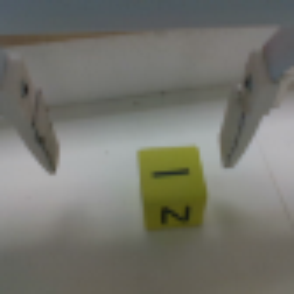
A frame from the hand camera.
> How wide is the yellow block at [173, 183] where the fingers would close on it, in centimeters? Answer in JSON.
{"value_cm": 3.3}
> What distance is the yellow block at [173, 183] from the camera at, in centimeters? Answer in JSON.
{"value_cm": 19.5}
